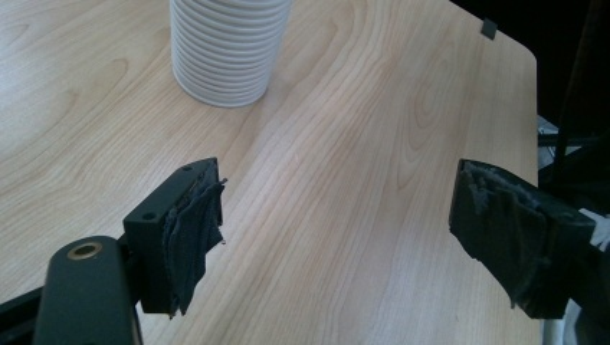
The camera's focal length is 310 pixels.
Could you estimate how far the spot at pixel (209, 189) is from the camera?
0.088 m

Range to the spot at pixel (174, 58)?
0.213 m

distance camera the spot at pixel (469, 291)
0.213 m

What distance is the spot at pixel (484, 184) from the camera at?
0.087 m

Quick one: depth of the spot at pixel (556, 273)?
0.070 m

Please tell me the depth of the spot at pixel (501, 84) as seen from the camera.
0.367 m

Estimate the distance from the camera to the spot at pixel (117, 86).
0.210 m

